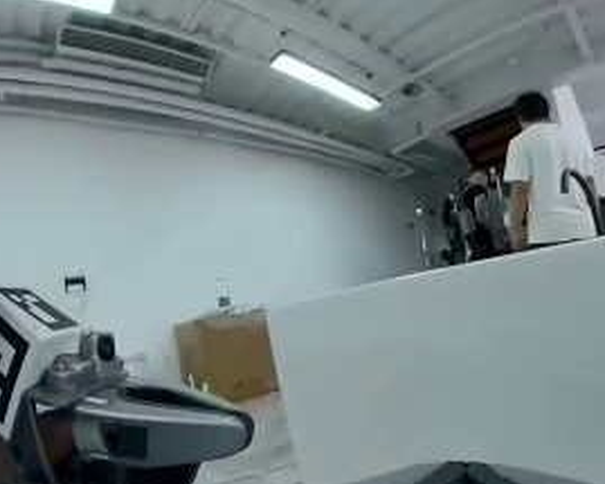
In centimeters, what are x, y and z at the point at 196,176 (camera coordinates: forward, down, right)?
(360.7, -62.7, -103.9)

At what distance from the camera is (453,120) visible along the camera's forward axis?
361.2 cm

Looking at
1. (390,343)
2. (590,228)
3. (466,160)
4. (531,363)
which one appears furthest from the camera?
(466,160)

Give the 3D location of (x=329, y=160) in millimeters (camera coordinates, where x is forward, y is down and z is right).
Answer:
(4498, -1028, 307)

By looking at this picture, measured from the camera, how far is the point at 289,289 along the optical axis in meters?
3.883

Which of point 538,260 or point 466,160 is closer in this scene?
point 538,260

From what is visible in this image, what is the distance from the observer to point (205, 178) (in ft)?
11.999

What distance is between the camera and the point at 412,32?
2722mm

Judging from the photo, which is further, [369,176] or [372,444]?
[369,176]

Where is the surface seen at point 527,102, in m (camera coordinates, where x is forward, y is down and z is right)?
(1.576, -0.842, 1.159)

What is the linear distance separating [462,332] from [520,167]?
151.5cm

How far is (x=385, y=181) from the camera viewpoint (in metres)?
5.052

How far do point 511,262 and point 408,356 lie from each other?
0.228m

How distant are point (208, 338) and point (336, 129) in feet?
9.631

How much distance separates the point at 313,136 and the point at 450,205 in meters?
1.880

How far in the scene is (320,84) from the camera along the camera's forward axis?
2.962 meters

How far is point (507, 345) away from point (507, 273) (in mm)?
96

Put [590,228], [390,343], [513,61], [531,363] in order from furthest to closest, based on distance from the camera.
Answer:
1. [513,61]
2. [590,228]
3. [390,343]
4. [531,363]

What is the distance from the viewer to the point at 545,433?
306mm

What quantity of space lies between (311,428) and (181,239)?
2947 mm

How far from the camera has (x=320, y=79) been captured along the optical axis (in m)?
2.908

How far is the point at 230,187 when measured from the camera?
12.388 ft

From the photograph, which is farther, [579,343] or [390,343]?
[390,343]
